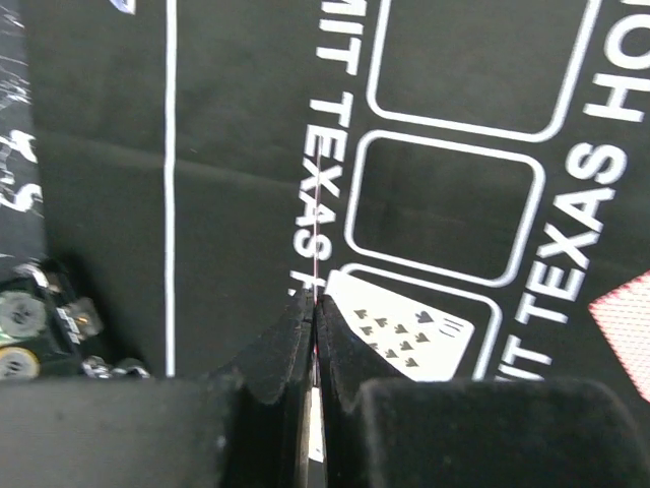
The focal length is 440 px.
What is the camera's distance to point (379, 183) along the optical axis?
245 millimetres

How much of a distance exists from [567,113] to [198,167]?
0.209 m

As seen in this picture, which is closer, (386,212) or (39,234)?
(386,212)

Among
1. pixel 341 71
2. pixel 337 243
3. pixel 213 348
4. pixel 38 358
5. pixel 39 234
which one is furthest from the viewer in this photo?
pixel 38 358

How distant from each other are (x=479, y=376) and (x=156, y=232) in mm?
233

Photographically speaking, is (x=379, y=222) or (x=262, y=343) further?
(x=379, y=222)

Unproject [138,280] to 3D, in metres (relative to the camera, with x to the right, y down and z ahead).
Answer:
(-0.140, 0.027, 0.328)

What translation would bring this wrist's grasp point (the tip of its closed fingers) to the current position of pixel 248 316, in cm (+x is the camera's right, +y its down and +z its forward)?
(-4.9, 3.1, 15.4)

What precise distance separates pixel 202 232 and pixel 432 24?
186 mm

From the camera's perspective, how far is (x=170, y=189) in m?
0.294

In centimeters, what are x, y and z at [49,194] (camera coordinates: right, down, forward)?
(-21.2, -3.8, 33.4)

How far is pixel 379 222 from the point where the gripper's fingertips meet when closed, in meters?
0.113

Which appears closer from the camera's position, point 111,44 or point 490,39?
point 490,39

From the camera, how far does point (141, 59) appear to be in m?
0.272

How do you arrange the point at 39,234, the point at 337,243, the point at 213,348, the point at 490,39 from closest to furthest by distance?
the point at 490,39
the point at 337,243
the point at 213,348
the point at 39,234

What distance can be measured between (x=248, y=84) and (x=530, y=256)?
183mm

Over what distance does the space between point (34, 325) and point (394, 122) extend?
30.7cm

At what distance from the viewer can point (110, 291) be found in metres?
0.340

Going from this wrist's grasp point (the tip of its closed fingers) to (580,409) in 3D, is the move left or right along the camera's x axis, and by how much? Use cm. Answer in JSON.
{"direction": "right", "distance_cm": 2.3}

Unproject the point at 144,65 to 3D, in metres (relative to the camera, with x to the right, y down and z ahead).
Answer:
(-0.113, -0.112, 0.273)

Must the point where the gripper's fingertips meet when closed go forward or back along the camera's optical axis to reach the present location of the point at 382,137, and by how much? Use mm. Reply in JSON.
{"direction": "forward", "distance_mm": 88}

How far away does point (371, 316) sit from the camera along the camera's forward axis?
0.271 metres

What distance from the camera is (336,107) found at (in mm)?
241

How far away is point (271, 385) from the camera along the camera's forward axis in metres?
0.074

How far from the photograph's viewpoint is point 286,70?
244 mm

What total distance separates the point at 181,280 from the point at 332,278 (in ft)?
0.380

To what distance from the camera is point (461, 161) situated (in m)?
0.227
